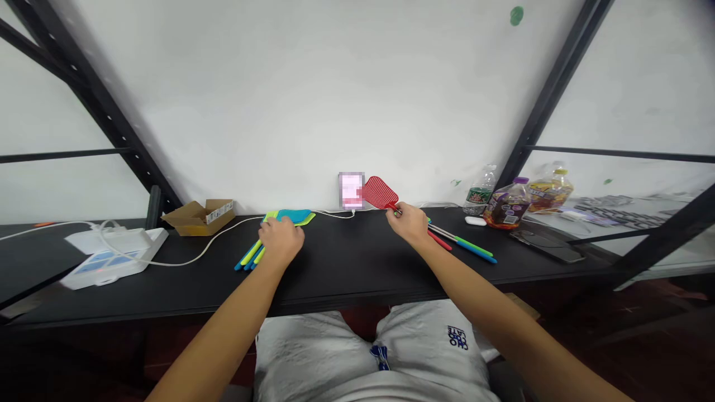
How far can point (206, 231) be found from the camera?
1.675 ft

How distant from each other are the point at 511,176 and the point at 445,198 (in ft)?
0.81

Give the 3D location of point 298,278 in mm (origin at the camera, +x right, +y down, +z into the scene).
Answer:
(-154, 251, 438)

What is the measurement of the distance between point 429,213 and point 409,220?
361 mm

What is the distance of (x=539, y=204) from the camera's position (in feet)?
2.10

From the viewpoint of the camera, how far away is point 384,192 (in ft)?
1.38

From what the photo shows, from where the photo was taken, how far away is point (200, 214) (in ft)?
1.87

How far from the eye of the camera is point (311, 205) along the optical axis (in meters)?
0.64

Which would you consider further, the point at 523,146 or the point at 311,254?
the point at 523,146

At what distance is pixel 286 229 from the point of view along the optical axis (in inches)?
15.00

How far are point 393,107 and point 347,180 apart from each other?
321 mm

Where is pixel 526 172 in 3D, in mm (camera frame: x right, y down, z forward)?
(630, -149, 679)

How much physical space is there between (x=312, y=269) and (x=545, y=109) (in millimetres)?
889

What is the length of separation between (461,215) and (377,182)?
0.43 m

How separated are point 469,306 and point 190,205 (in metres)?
0.79

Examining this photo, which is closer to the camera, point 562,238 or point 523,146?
point 562,238

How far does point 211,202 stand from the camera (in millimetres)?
607

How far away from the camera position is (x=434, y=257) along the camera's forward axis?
348 millimetres

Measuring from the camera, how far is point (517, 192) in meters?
0.56

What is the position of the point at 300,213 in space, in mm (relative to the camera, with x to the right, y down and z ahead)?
(-211, 54, 616)
